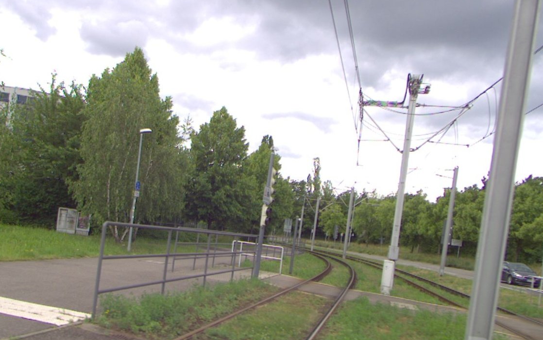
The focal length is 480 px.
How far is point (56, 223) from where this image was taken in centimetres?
2863

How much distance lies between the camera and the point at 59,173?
89.6 feet

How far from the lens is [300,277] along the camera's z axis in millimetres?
21028

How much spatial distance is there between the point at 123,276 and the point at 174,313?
518 centimetres

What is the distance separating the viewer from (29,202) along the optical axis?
27648 millimetres

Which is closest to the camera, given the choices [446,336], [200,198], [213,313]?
[213,313]

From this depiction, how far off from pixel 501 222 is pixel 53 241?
14629 millimetres

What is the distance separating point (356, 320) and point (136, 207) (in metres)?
13.9

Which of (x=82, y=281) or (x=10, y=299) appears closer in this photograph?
(x=10, y=299)

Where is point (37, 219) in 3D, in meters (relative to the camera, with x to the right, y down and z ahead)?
(-14.55, 2.87, 28.14)

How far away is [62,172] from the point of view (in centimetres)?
2847

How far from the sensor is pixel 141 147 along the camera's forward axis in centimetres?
1984

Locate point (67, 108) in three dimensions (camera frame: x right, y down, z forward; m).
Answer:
(-12.23, -3.60, 28.07)

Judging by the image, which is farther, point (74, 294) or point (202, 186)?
point (202, 186)

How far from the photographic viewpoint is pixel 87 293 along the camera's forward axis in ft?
27.7

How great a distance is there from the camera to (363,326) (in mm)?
8846

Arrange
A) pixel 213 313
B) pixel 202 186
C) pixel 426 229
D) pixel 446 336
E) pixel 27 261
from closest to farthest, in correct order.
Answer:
pixel 213 313 < pixel 446 336 < pixel 27 261 < pixel 202 186 < pixel 426 229

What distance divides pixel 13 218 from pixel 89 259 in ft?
53.6

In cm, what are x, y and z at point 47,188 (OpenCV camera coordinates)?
(-1392, 101, 2845)

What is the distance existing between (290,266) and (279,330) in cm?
1830

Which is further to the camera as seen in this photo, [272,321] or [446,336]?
[446,336]

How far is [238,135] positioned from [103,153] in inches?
785

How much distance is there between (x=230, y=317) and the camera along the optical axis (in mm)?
8516
